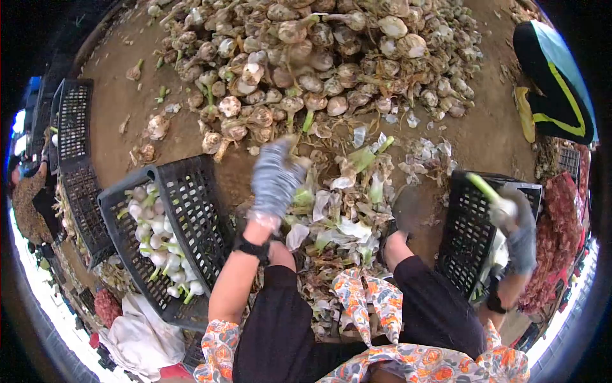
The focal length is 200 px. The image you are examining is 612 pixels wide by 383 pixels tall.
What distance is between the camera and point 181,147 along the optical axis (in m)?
0.482

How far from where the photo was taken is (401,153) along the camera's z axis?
48.0cm

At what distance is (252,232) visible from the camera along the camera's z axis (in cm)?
29.6

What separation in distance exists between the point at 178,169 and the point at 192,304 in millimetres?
450

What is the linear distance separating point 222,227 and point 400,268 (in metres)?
0.482

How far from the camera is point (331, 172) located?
0.501 m

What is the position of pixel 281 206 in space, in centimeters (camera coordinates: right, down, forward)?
(-3.7, 1.8, 29.9)

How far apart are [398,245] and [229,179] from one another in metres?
0.476

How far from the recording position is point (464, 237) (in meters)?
0.421

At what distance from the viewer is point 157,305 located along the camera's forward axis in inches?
16.27

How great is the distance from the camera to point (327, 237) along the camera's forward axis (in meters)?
0.516

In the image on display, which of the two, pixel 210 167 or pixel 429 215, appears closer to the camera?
pixel 210 167

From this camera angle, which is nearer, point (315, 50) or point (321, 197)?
point (315, 50)

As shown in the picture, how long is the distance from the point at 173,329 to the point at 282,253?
0.871 m

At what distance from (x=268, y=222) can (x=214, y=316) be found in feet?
0.667

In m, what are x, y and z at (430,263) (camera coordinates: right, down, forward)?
(0.443, 0.242, 0.557)

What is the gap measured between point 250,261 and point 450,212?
1.958ft

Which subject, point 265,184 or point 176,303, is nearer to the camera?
point 265,184

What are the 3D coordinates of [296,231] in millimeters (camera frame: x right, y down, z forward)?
(-23, 93, 489)

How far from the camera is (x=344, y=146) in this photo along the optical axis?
0.487 metres

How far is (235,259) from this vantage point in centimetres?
28.7
